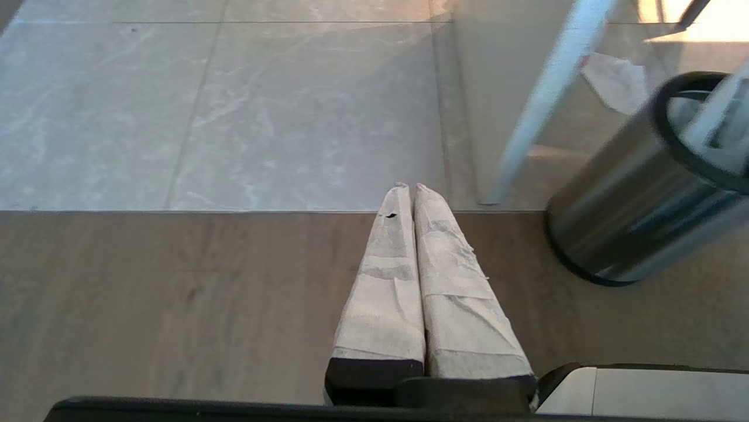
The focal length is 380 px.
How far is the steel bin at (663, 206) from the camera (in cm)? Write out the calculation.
Physical size ~ 22.3 cm
Edge pixels: (620, 129), (690, 252)
Size in pixels = sqrt((690 - 620)**2 + (252 - 129)**2) = 142 px
Depth = focal length * physical size / size in pixels = 380 * 22.3 / 142 = 59.7 cm
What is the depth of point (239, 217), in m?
0.81
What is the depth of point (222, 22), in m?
1.09
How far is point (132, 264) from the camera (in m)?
0.76
